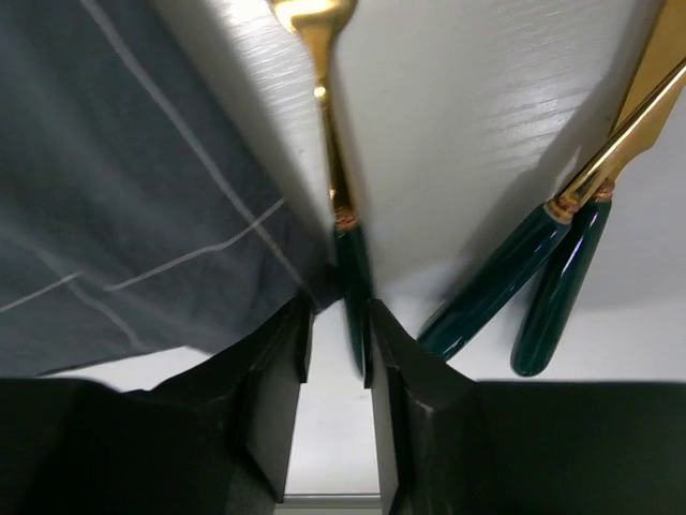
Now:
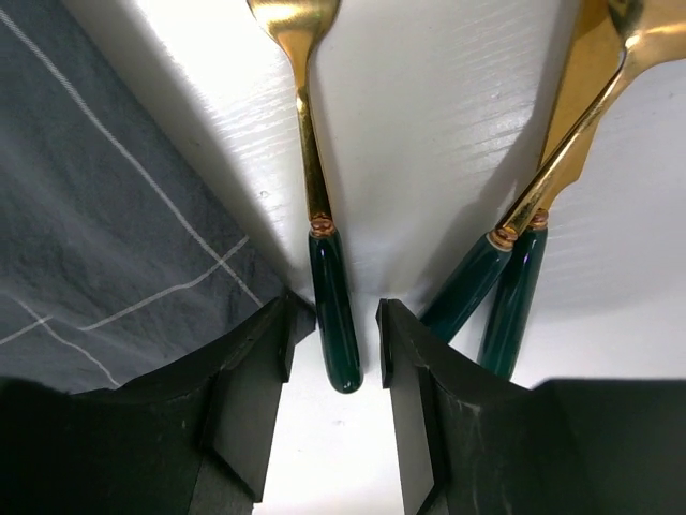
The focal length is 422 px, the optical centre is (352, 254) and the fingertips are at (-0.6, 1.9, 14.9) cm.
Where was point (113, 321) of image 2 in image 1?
[139, 281]
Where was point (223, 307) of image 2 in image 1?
[254, 272]
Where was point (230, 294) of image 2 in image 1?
[263, 259]
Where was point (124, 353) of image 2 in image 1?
[150, 315]
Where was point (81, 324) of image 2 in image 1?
[107, 283]
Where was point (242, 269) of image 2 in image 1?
[277, 234]
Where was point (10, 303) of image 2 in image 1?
[33, 258]
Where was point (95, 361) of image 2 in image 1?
[120, 322]
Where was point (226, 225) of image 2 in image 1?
[263, 184]
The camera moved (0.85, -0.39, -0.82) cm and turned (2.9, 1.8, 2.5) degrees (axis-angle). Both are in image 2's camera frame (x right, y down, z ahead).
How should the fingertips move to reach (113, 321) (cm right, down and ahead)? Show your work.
In image 1: (139, 281)
Lens distortion: small, but there's too little parallax to triangulate reliably
Estimated depth ≈ 14.6 cm
Right of the camera = (x - centre x) * depth / focal length = (113 - 352) * 14.6 / 422 = -8.3 cm
Down from the camera = (y - centre y) * depth / focal length = (321 - 254) * 14.6 / 422 = 2.3 cm
Offset = (right, down, depth) - fingertips = (-8.3, 2.3, 14.6) - (-0.6, 1.9, 14.9) = (-7.7, 0.4, -0.3) cm
Would closing now pinch that exact spot? no
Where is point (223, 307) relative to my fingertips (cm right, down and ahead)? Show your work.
In image 1: (254, 272)
Lens distortion: small
With the camera's turn undone = (254, 272) rotated by (-2.9, -1.8, -2.5) degrees = (241, 298)
Shift in x = 241 - 223 = 18 px
Pixels from centre = 241 - 352 = -111 px
Depth = (focal length * move right - pixels from centre * move ahead) / shift = (422 * 0.85 - (-111) * (-0.82)) / 18 = (358.7 - 91.02) / 18 = 267.68 / 18 = 14.9 cm
Right of the camera = (x - centre x) * depth / focal length = (223 - 352) * 14.9 / 422 = -4.6 cm
Down from the camera = (y - centre y) * depth / focal length = (307 - 254) * 14.9 / 422 = 1.9 cm
Offset = (right, down, depth) - fingertips = (-4.6, 1.9, 14.9) - (-0.6, 1.9, 14.9) = (-4.0, 0.0, 0.0) cm
Would closing now pinch that exact spot? maybe
